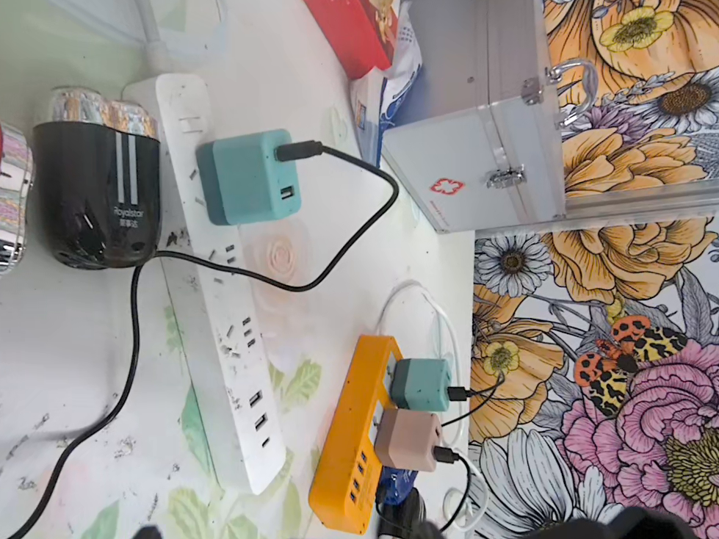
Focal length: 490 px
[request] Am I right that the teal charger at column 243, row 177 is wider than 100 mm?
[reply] no
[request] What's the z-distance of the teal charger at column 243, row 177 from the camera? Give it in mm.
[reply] 243 mm from the camera.
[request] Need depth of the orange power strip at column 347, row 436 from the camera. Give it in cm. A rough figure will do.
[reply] Maybe 40 cm.
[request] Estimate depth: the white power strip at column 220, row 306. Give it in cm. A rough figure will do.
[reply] 27 cm from the camera.
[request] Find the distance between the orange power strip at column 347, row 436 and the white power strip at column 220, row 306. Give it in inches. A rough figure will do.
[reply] It comes to 8 in.
